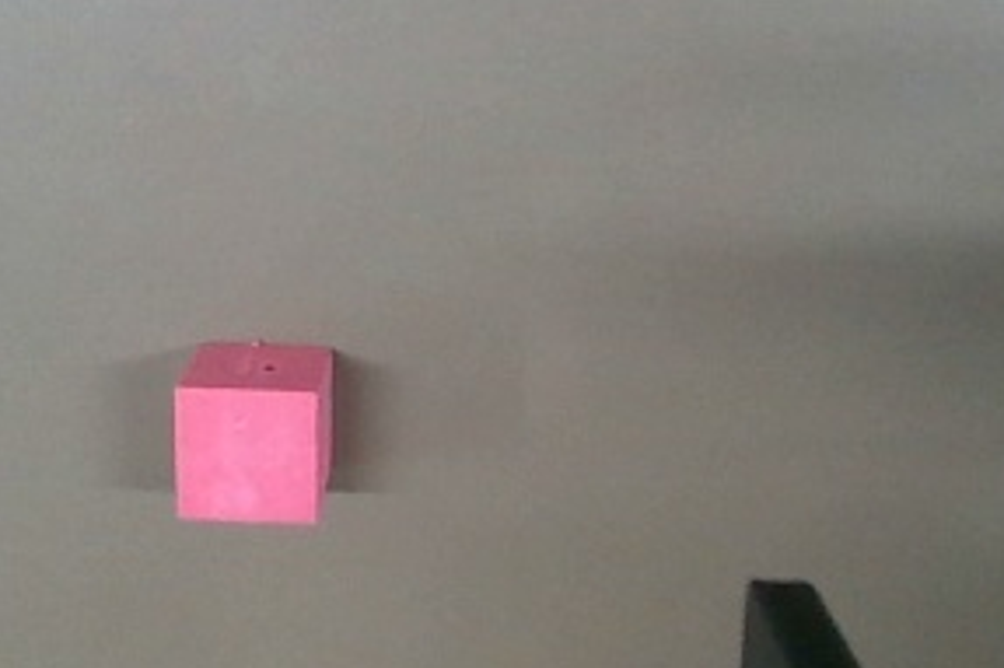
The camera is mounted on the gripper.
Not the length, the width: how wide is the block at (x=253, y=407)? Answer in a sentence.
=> For the block at (x=253, y=407), the width is 0.065 m.
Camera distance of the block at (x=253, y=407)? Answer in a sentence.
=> The block at (x=253, y=407) lies at roughly 0.564 m from the camera.
